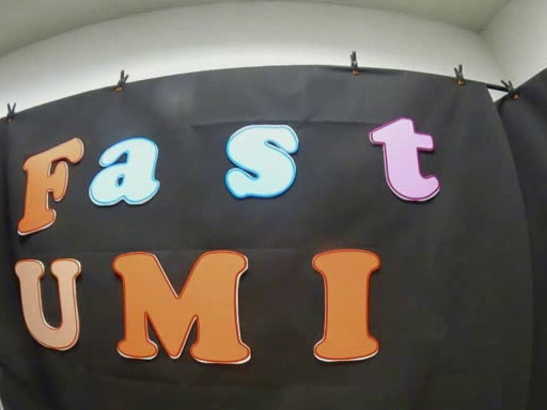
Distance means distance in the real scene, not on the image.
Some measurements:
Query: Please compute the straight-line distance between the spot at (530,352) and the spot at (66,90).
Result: They're about 71.9 in apart.
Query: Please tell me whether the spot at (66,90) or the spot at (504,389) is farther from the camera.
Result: The spot at (66,90) is the more distant one.
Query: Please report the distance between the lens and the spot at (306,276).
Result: Approximately 30.2 in.
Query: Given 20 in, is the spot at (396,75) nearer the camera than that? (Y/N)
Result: N.
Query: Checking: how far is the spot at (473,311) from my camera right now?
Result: Approximately 27.8 in.
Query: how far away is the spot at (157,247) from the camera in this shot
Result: Close to 31.9 in.
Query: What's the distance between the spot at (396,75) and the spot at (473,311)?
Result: 31.9 in or so.
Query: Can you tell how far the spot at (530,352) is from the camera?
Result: That's 25.5 in.
